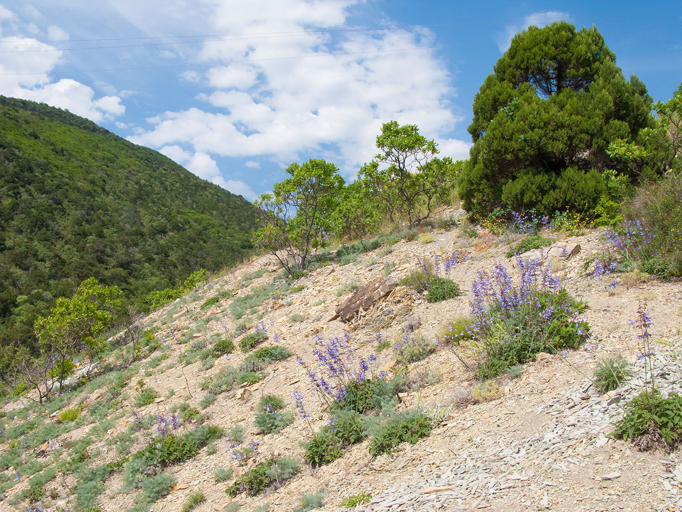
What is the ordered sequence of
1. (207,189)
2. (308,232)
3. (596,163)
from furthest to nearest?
(207,189) > (308,232) > (596,163)

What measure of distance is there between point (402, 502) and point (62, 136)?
3372 inches

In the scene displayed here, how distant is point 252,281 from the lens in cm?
1427

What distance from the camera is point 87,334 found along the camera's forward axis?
11633mm

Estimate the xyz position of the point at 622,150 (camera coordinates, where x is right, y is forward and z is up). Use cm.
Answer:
(593, 811, 222)

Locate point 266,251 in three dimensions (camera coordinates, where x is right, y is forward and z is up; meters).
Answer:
(-2.78, 14.43, 0.18)

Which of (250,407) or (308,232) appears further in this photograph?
(308,232)

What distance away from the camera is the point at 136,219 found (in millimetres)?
55531

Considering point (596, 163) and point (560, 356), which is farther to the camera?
point (596, 163)

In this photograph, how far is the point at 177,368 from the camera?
30.1 feet

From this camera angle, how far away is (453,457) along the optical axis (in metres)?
3.30

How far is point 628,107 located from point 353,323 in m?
8.21

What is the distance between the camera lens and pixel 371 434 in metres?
4.09

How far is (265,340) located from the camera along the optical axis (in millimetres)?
8562

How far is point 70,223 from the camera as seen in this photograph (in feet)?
160

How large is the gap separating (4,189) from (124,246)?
16.5 meters

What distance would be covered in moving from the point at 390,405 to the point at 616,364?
2260 mm

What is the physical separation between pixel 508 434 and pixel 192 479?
4.00 meters

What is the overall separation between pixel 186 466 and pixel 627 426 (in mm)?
5202

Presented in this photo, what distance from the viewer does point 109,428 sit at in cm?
738

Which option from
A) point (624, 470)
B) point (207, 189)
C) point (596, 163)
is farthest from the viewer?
point (207, 189)

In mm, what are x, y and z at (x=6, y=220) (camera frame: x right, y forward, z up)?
(-40056, 46188, 4202)

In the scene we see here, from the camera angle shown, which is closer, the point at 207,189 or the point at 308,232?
the point at 308,232
